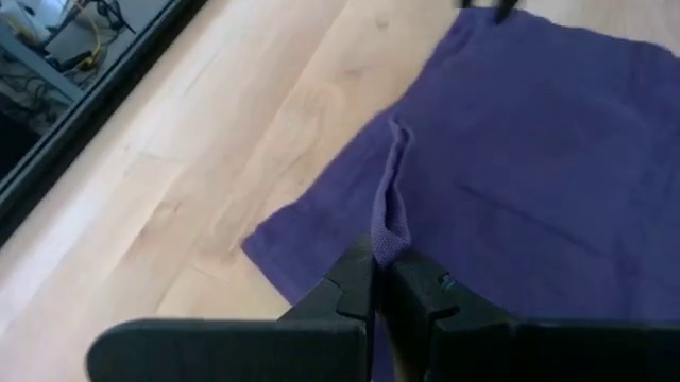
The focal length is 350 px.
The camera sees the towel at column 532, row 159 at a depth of 0.169 m.
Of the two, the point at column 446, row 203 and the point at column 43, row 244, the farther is the point at column 43, row 244.
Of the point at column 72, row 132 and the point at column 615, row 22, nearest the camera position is the point at column 615, row 22.
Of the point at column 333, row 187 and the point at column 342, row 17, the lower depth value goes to the point at column 333, row 187.
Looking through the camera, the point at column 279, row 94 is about 0.250 m away.
